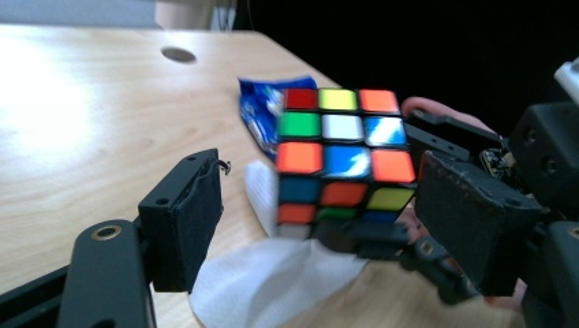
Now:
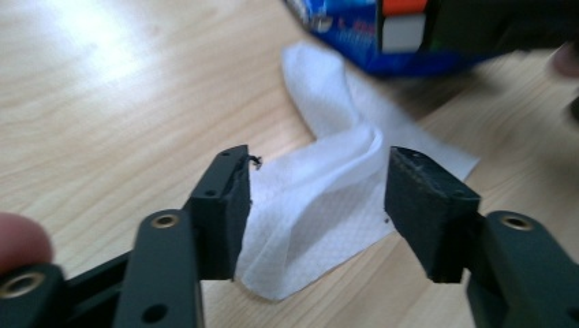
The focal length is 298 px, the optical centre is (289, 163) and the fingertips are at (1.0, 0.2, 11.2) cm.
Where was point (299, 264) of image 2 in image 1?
[255, 324]
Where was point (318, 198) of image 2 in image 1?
[270, 276]
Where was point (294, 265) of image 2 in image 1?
[252, 324]
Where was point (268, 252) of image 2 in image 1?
[235, 314]
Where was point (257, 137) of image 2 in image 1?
[225, 231]
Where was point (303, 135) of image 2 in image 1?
[258, 231]
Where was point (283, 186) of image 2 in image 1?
[245, 268]
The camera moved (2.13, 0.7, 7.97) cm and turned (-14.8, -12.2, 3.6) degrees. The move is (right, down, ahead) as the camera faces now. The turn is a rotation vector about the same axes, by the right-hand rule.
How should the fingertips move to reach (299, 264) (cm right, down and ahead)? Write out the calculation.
Same point in image 1: (255, 324)
Lens distortion: small
Without the rotation = (255, 324) rotated by (14.8, 12.2, -3.6) degrees = (326, 235)
Disparity in y = 235 − 264 = -29 px
Pixels from centre = 235 − 163 = 72 px
Depth = (focal length × move down − pixels from centre × move ahead) / disparity = (298 × 0.7 − 72 × 7.97) / (-29) = (208.6 − 573.84) / (-29) = -365.24 / (-29) = 12.6 cm
Right of the camera = (x − centre x) × depth / focal length = (299 − 289) × 12.6 / 298 = 0.4 cm
Down from the camera = (y − centre y) × depth / focal length = (264 − 163) × 12.6 / 298 = 4.3 cm
Offset = (right, down, depth) − fingertips = (0.4, 4.3, 12.6) − (1.0, 0.2, 11.2) = (-0.6, 4.1, 1.4) cm
Is that point where the fingertips would close? no
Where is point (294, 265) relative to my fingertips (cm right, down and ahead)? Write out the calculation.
Same point in image 1: (252, 324)
Lens distortion: small
Without the rotation = (252, 324) rotated by (14.8, 12.2, -3.6) degrees = (323, 235)
Disparity in y = 235 − 265 = -30 px
Pixels from centre = 235 − 163 = 72 px
Depth = (focal length × move down − pixels from centre × move ahead) / disparity = (298 × 0.7 − 72 × 7.97) / (-30) = (208.6 − 573.84) / (-30) = -365.24 / (-30) = 12.2 cm
Right of the camera = (x − centre x) × depth / focal length = (294 − 289) × 12.2 / 298 = 0.2 cm
Down from the camera = (y − centre y) × depth / focal length = (265 − 163) × 12.2 / 298 = 4.2 cm
Offset = (right, down, depth) − fingertips = (0.2, 4.2, 12.2) − (1.0, 0.2, 11.2) = (-0.8, 4.0, 1.0) cm
Is that point where the fingertips would close? no
